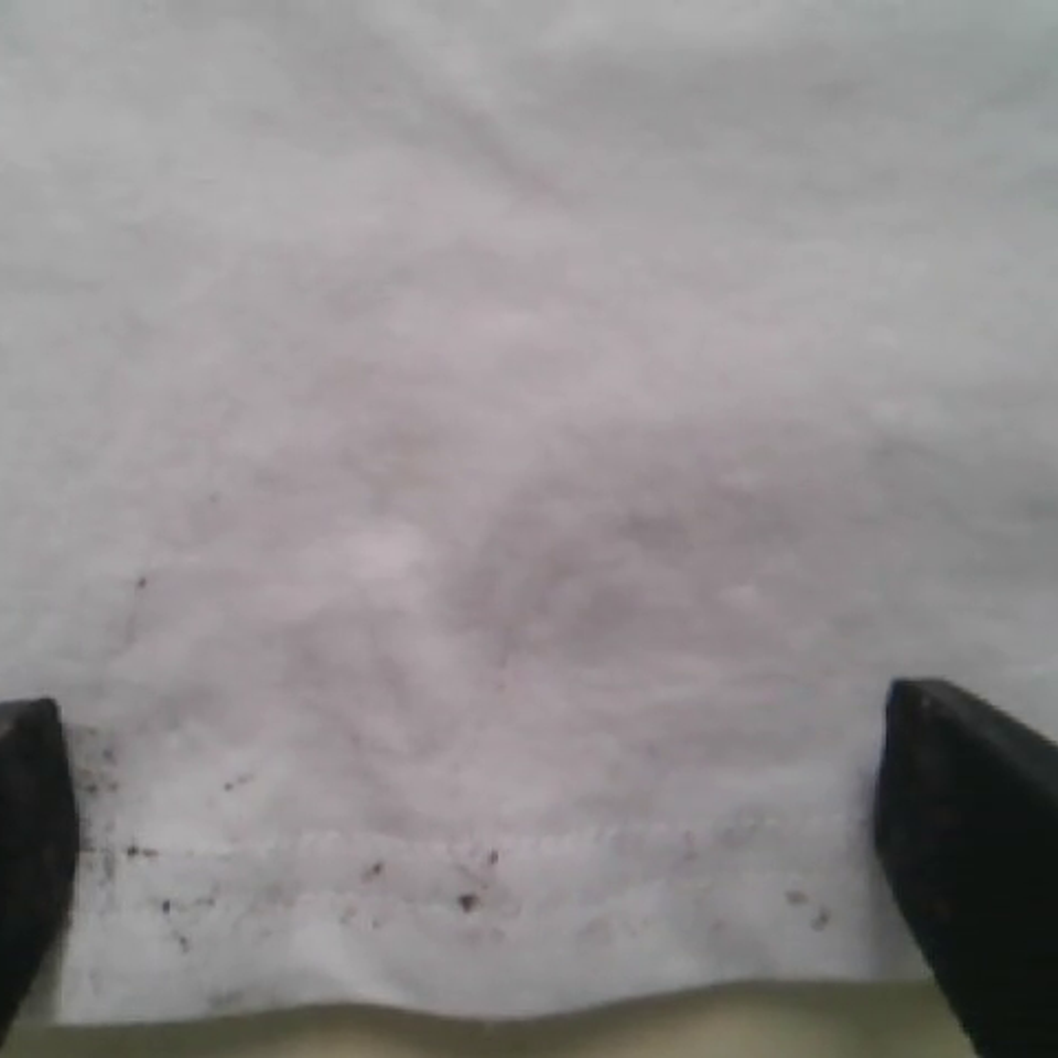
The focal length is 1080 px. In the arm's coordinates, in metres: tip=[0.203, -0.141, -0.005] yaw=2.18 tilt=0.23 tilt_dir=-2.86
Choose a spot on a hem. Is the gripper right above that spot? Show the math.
Hem: at (463, 959)
Spot straight below the gripper: (471, 756)
Offset right in the picture: about -0.001 m
Offset up in the picture: about -0.021 m
Picture right, in the arm's axes = (cos(yaw), sin(yaw)) = (cos(2.18), sin(2.18)) = (-0.572, 0.820)
Picture up, in the arm's axes = (-sin(yaw), cos(yaw)) = (-0.820, -0.572)
Move = offset right * picture right + offset up * picture up = -0.001 * (-0.572, 0.820) + (-0.021) * (-0.820, -0.572) = (0.018, 0.011) m
Target = tip + move = (0.203, -0.141) + (0.018, 0.011) = (0.221, -0.130) m
Length of the move = sqrt(0.018^2 + 0.011^2) = 0.021 m
Lined up (within 0.02 m)? 0.021 >= 0.02, so no
